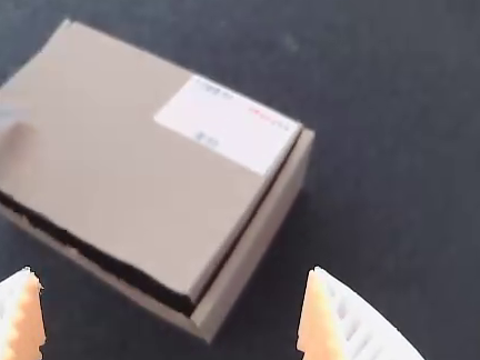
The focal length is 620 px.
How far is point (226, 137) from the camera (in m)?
0.33
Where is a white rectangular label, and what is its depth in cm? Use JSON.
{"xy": [218, 118], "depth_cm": 33.9}
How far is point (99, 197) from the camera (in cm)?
32.9
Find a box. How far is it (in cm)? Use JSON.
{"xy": [151, 173], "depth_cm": 32.9}
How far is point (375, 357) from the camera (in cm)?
11.2
